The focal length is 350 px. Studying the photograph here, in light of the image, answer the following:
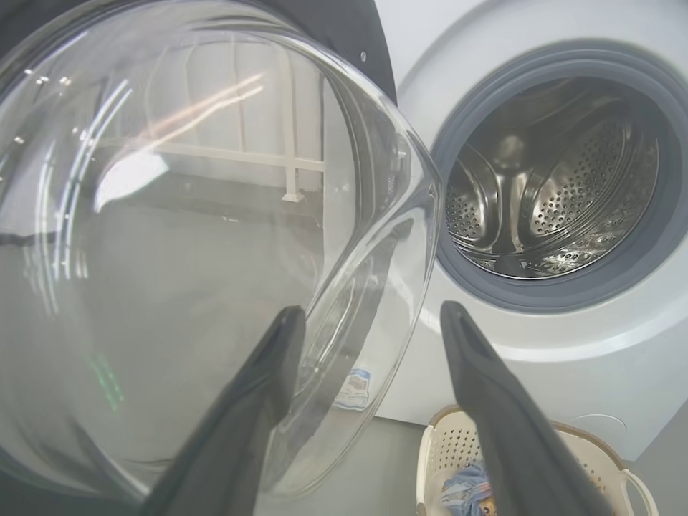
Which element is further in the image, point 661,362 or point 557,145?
point 557,145

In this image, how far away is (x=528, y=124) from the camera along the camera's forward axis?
2.035ft

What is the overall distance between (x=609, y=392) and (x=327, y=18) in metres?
0.610

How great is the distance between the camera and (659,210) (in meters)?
0.378

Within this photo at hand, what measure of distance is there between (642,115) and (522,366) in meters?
0.360

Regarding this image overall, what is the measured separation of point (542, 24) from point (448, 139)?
139mm

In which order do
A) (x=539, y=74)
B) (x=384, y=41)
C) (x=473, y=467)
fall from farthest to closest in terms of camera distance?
(x=473, y=467), (x=539, y=74), (x=384, y=41)

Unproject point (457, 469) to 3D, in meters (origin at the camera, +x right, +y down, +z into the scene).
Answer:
(0.178, 0.334, 0.547)

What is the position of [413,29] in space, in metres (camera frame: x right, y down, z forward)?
(0.067, -0.221, 0.330)

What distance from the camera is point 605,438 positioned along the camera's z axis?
0.549 meters

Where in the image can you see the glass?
(138, 251)

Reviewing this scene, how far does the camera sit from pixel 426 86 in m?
0.366

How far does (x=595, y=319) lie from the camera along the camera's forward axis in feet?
1.510

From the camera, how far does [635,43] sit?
0.981 ft

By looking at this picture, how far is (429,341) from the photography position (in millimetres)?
517

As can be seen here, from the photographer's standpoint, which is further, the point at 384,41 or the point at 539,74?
the point at 539,74

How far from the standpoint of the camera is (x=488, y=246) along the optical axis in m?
0.769

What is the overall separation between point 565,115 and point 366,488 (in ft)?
2.352
